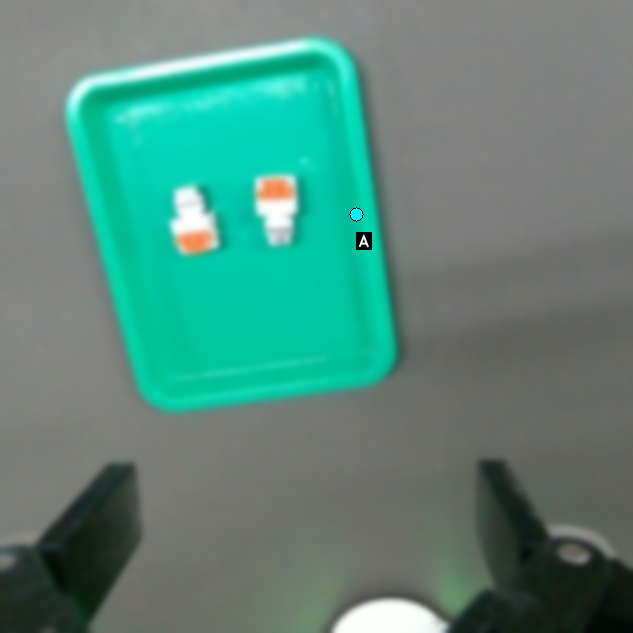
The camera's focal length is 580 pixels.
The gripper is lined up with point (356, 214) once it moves 0.019 m right and 0.091 m up.
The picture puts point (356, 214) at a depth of 0.547 m.
